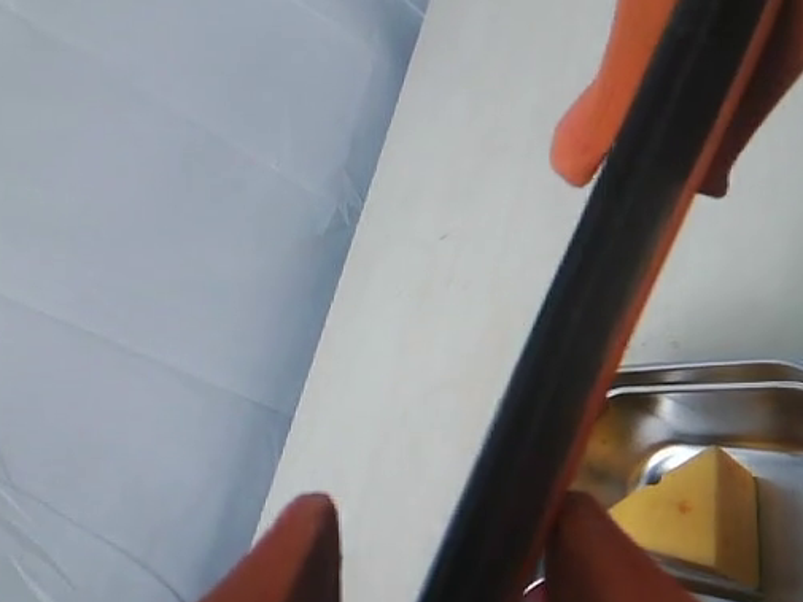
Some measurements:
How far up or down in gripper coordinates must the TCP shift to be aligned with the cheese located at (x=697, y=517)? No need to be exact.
down 10 cm
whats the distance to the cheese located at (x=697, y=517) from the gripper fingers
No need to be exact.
22 cm
